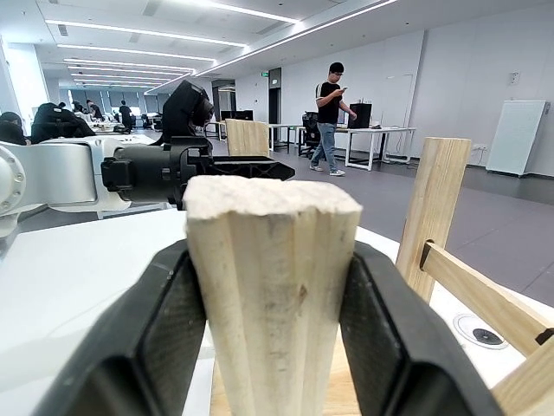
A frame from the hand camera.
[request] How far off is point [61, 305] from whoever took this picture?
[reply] 0.36 m
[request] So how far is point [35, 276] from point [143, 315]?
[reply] 0.53 m
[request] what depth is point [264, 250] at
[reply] 0.07 m
